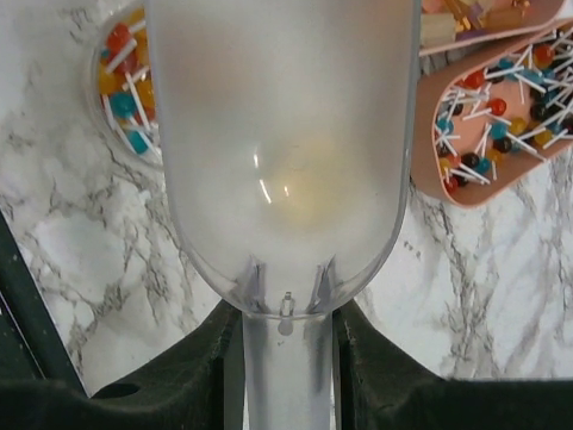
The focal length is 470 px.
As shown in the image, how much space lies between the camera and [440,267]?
41.5 centimetres

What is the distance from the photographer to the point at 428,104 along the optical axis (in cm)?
32.2

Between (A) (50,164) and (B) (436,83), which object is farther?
(B) (436,83)

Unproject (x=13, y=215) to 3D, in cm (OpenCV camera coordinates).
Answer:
(-14.7, 0.0, 25.9)

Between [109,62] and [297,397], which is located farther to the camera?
[109,62]

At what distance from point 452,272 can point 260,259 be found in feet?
1.14

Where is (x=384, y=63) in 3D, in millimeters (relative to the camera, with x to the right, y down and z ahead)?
(22, -34, 106)

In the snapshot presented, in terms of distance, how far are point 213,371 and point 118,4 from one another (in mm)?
236

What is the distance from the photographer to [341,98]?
0.11m

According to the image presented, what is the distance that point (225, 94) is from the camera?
0.343 feet

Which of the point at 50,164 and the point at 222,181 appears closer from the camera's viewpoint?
the point at 222,181

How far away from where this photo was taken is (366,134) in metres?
0.11

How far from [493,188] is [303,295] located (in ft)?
0.97

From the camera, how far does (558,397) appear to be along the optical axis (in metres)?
0.03

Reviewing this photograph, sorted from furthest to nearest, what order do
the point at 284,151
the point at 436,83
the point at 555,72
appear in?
1. the point at 555,72
2. the point at 436,83
3. the point at 284,151

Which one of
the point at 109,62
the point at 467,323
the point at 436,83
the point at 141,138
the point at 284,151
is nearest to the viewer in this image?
the point at 284,151

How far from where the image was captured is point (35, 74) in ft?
0.82

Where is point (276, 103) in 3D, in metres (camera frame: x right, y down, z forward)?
(-0.002, -0.025, 0.104)

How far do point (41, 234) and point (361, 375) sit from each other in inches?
9.53

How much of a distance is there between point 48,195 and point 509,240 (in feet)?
1.31

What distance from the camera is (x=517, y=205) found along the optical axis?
44.1cm

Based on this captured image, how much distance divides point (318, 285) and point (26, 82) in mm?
209

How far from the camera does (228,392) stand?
0.09 m
